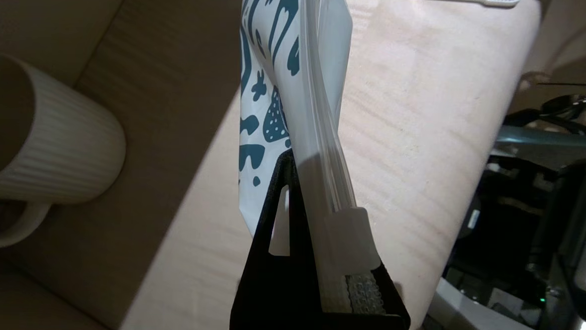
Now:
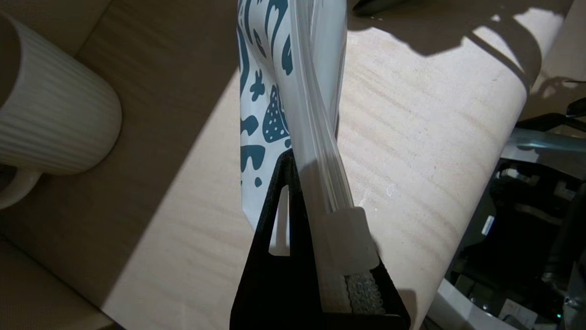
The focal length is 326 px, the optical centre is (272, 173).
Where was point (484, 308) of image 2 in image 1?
[473, 298]
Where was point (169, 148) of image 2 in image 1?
[175, 173]
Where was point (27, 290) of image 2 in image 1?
[46, 321]
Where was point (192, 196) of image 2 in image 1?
[200, 219]
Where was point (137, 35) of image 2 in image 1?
[135, 62]
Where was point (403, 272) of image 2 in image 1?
[402, 279]
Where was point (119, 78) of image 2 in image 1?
[120, 105]
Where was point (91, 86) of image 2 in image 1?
[96, 118]
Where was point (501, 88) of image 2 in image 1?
[482, 105]
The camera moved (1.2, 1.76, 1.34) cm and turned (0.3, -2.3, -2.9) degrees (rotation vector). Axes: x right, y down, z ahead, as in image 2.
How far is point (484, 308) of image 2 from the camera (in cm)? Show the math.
In image 1: (473, 298)
Lens distortion: small
Corrected for the turn = (473, 298) rotated by (-0.3, 2.3, 2.9) degrees = (485, 314)
Shift in y = 314 - 308 = 6 px, too small to triangulate
Depth by eye: about 65.3 cm
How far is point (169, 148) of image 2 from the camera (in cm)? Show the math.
In image 1: (175, 173)
Lens distortion: small
Corrected for the turn = (175, 173) rotated by (-0.3, 2.3, 2.9) degrees = (189, 170)
Shift in y = 170 - 148 = 22 px
Pixels from centre = 170 - 173 = -3 px
Depth = (focal length * move down - pixels from centre * move ahead) / shift = (326 * 1.76 - (-3) * 1.34) / 22 = (573.76 - (-4.02)) / 22 = 577.78 / 22 = 26.3 cm
